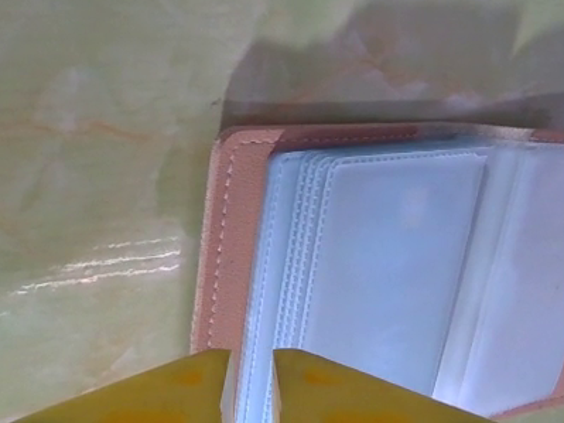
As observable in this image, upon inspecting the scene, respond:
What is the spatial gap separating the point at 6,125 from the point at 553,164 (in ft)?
0.482

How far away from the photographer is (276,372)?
0.084 meters

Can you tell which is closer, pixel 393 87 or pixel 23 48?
pixel 23 48

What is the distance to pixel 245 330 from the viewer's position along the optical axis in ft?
0.424

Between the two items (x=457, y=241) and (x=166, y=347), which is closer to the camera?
(x=166, y=347)

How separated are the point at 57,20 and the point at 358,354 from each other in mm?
106

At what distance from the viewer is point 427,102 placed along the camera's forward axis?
0.482ft

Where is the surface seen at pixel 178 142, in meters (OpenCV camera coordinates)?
(-0.021, -0.014, 0.110)

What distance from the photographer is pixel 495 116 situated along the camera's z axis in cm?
16.6

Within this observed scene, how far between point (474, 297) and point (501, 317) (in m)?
0.018

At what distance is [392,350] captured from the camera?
0.502 feet

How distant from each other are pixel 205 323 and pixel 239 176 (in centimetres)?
3.5

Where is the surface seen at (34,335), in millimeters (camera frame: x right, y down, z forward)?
(-49, 25, 108)

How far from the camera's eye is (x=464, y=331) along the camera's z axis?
173 mm

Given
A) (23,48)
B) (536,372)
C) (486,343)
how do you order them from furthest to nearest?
(536,372) > (486,343) > (23,48)

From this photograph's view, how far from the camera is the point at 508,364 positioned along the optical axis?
0.192 meters

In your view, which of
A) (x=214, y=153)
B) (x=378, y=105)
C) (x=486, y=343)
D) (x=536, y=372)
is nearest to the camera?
(x=214, y=153)

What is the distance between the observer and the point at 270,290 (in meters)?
0.126

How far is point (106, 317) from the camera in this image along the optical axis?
116mm

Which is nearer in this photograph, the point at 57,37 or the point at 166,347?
the point at 57,37

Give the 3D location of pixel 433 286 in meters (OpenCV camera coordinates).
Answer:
(0.040, 0.020, 0.153)

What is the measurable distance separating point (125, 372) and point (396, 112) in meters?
0.090

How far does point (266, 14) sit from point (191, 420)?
0.257 ft
